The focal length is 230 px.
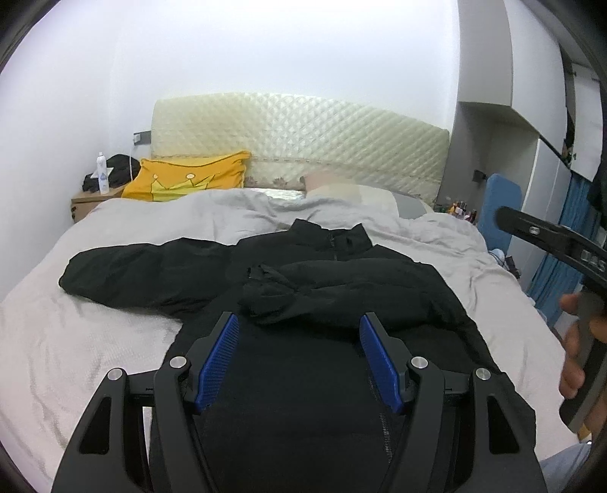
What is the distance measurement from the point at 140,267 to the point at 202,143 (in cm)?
94.3

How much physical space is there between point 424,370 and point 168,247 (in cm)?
48.4

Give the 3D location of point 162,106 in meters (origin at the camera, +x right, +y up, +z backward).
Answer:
(-0.754, 0.826, -0.939)

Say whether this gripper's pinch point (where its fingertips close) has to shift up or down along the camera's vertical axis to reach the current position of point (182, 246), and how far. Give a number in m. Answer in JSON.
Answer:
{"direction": "up", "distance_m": 0.052}

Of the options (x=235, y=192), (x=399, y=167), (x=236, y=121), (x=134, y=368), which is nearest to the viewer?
(x=134, y=368)

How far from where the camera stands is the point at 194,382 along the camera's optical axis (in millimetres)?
67

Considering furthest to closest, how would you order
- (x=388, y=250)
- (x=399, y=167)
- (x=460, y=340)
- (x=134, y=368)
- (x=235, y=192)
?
(x=399, y=167)
(x=235, y=192)
(x=388, y=250)
(x=460, y=340)
(x=134, y=368)

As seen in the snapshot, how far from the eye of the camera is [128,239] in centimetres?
56.7

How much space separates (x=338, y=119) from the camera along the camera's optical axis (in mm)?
1046

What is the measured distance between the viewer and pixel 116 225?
2.046ft

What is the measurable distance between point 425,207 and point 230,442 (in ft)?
3.704

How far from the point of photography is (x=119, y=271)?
368 millimetres

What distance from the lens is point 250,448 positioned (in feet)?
0.582

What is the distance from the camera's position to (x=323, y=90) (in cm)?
102.7

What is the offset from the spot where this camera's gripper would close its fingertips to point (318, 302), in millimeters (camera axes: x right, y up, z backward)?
(28, -32, -198)

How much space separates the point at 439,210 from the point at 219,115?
1432mm

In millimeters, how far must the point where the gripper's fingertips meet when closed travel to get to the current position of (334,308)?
207

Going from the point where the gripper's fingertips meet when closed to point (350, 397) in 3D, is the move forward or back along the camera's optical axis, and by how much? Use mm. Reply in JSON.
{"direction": "forward", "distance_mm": 116}

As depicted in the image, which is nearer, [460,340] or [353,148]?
[460,340]

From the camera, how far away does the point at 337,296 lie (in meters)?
0.338

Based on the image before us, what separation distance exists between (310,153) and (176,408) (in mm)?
1226

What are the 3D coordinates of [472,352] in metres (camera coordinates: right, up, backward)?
(0.329, -0.185, -0.322)

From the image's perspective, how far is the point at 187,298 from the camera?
360mm

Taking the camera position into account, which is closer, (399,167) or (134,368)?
(134,368)

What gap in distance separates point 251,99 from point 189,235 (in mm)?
842

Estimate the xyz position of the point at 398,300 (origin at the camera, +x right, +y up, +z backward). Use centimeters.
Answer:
(16.4, -7.4, -35.2)

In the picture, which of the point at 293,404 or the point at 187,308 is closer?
the point at 293,404
